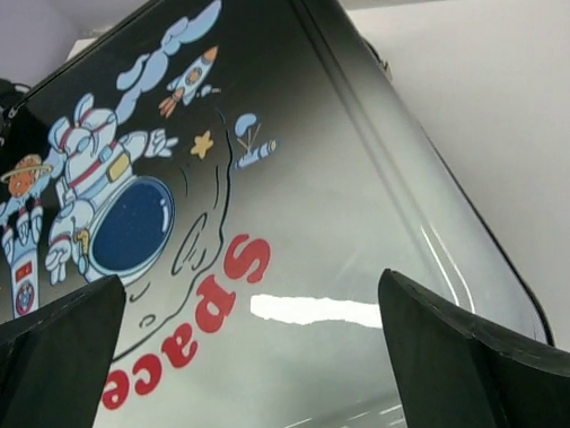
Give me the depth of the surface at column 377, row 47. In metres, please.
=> That's 0.542 m.
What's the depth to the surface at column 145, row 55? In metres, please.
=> I'd estimate 0.338 m.
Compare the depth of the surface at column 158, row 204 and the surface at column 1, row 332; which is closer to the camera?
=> It's the surface at column 1, row 332.
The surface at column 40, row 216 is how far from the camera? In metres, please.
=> That's 0.325 m.
